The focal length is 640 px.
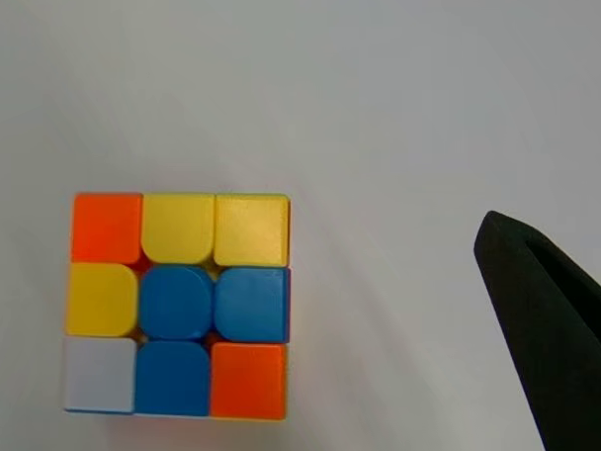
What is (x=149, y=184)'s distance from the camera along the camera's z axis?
0.239m

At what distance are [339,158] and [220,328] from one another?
0.106 meters

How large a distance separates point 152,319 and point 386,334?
98 mm

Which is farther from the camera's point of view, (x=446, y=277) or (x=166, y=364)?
(x=446, y=277)

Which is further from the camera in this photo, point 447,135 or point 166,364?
point 447,135

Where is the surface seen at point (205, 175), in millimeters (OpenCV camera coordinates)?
(-37, -19, 243)

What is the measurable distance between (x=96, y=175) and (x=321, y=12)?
0.367 feet

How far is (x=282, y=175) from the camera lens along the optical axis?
0.246 meters

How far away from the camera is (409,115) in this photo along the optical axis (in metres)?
0.259

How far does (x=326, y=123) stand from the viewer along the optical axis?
254 mm

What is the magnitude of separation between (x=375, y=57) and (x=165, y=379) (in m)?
0.160

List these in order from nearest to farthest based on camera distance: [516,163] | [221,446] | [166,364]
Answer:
[166,364]
[221,446]
[516,163]

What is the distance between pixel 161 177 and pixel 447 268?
0.109 meters

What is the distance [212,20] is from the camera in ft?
0.860

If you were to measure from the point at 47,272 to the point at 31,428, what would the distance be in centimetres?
5.7

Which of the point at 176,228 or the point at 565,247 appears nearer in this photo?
the point at 176,228

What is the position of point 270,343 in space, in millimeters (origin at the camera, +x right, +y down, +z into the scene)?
(-8, 31, 166)

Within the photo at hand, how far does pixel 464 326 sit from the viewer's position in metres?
0.237

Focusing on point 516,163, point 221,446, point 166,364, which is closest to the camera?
point 166,364

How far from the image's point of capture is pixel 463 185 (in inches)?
9.92

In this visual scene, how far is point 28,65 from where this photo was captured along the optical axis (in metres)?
0.248

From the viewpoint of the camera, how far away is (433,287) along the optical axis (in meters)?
0.240

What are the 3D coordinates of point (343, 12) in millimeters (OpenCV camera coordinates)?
(15, -85, 269)
